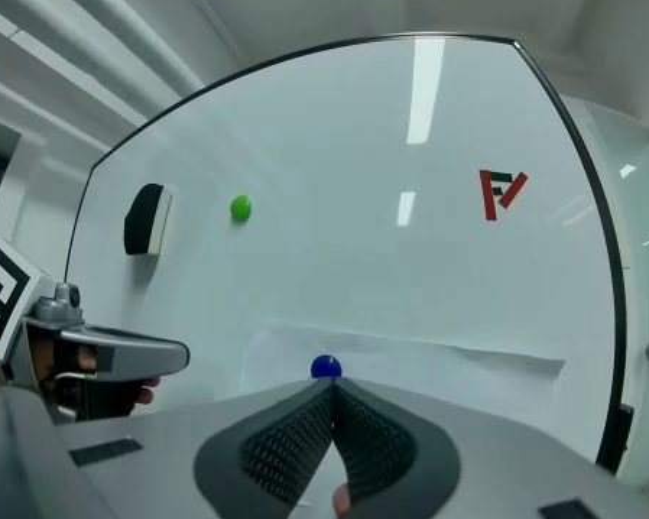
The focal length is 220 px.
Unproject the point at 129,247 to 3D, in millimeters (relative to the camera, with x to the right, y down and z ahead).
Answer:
(-297, -20, 271)

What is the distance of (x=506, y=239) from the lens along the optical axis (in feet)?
0.568

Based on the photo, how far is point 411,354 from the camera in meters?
0.177

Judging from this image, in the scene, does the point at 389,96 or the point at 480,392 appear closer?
the point at 480,392

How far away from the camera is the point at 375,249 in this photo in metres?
0.207

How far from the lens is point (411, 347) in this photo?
0.584ft

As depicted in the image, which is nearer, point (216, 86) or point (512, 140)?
point (512, 140)

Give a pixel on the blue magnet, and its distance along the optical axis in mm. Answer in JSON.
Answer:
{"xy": [325, 366], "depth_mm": 189}

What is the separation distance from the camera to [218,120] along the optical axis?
1.060 ft

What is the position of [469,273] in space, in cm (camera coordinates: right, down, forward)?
(13.3, 1.3, 17.8)

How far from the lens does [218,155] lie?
0.300 metres

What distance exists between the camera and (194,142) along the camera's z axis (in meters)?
0.329

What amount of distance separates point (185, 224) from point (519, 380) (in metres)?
0.438

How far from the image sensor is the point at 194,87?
1.958 ft

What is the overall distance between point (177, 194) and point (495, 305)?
0.443 meters

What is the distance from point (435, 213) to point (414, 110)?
0.142 meters

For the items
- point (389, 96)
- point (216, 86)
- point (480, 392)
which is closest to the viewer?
point (480, 392)

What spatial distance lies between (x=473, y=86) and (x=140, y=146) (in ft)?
2.164
